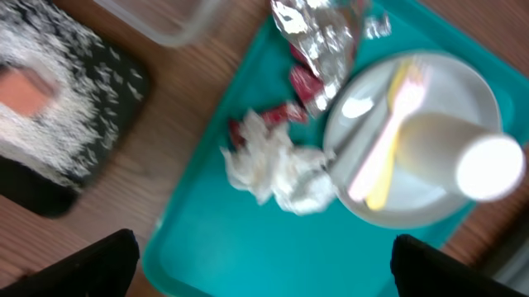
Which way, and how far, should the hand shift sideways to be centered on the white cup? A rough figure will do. Right 6 inches.
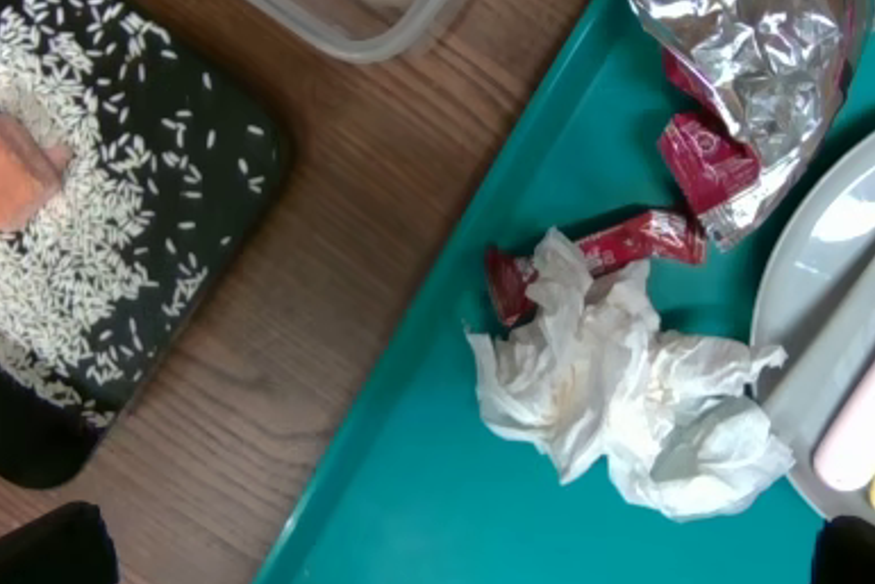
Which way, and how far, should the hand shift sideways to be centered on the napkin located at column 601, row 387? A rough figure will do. Right 2 inches.
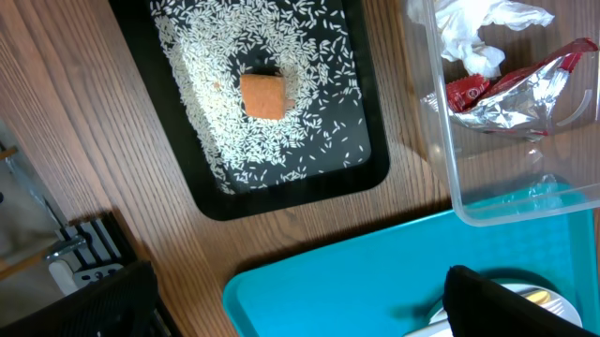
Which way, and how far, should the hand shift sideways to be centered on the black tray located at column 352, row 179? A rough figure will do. Right 2 inches.
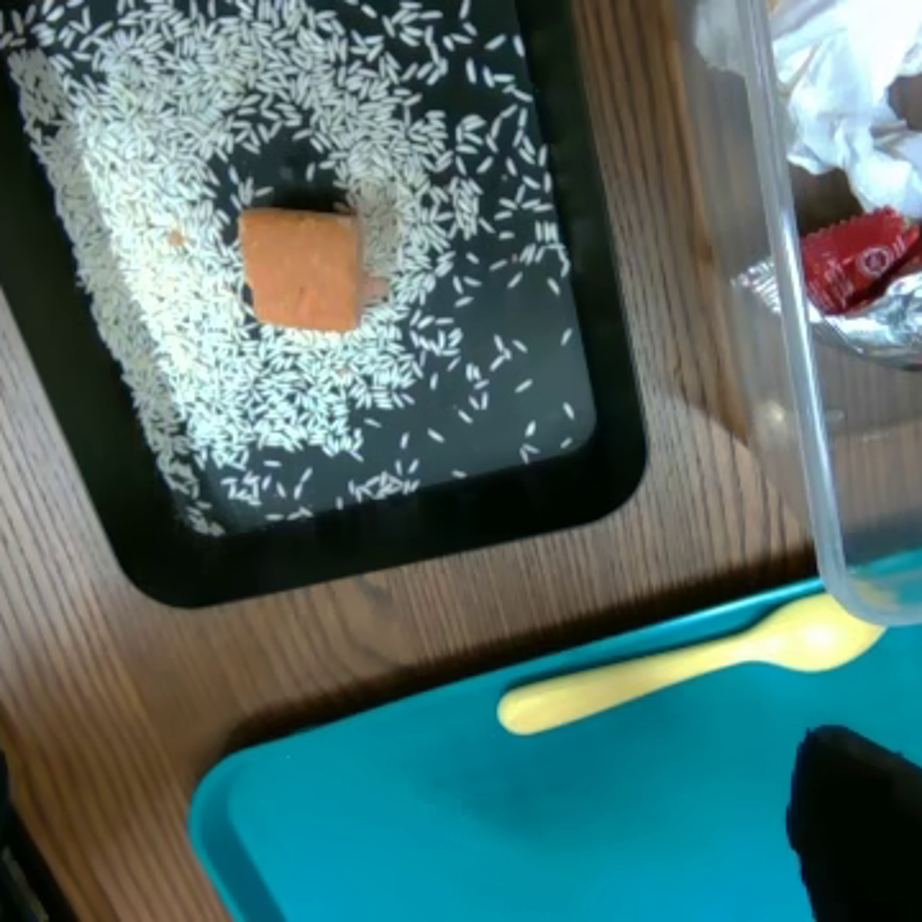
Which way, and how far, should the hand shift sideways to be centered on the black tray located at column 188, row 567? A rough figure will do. Left 3 inches.
